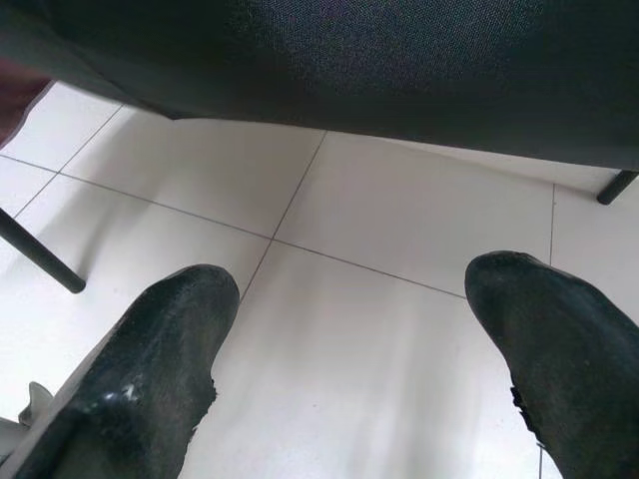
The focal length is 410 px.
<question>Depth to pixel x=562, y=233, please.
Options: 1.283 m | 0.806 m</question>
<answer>0.806 m</answer>
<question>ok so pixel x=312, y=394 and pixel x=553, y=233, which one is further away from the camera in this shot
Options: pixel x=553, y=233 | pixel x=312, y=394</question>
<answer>pixel x=553, y=233</answer>
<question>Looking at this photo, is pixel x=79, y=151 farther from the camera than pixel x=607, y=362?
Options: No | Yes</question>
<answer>Yes</answer>
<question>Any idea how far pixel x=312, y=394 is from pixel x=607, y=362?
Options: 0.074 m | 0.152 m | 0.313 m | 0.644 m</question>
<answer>0.644 m</answer>
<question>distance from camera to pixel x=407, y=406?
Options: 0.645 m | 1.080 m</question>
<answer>0.645 m</answer>
